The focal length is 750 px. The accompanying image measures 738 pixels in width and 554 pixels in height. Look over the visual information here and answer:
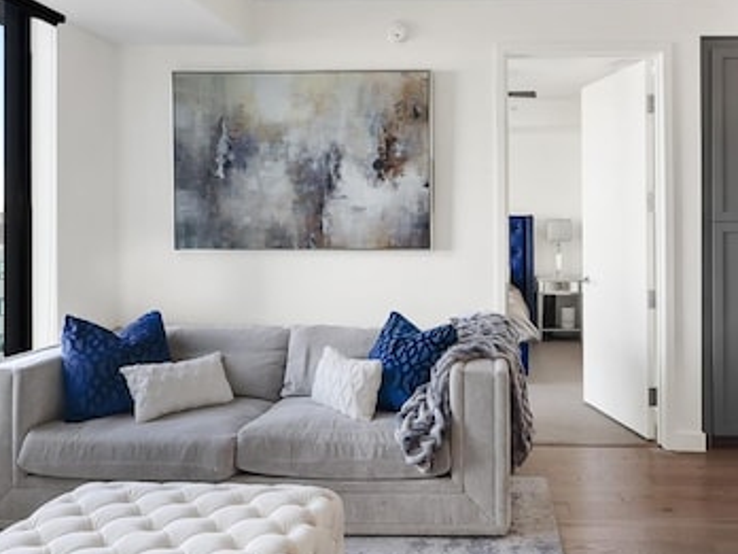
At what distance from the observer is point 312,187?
169 inches

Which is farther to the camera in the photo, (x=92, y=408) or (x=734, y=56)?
(x=734, y=56)

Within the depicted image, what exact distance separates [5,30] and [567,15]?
113 inches

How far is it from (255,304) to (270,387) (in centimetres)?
73

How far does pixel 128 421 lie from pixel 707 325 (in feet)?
10.0

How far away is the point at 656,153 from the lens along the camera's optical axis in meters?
4.13

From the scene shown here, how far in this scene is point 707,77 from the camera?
4.07 meters

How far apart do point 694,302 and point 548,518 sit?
5.54ft

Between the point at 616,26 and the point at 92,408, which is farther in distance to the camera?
the point at 616,26

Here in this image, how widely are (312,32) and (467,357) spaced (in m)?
2.25

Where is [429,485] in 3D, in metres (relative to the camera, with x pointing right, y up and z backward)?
(0.25, -0.85, -3.04)

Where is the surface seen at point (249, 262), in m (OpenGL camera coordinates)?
(-0.67, 0.09, -4.44)

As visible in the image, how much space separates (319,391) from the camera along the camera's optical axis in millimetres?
3509

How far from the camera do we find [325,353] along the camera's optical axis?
11.9 feet

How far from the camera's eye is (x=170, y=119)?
449 centimetres

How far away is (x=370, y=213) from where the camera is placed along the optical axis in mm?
4273

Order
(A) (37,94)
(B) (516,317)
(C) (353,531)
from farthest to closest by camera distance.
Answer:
(B) (516,317)
(A) (37,94)
(C) (353,531)

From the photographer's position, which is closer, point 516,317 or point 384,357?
point 384,357

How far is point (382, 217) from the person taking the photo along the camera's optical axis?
426 cm

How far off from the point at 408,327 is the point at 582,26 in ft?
6.63

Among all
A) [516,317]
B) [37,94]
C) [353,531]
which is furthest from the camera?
[516,317]

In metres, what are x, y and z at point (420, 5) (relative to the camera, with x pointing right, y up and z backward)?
(0.31, 1.55, -4.26)

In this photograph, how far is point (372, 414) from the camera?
326cm
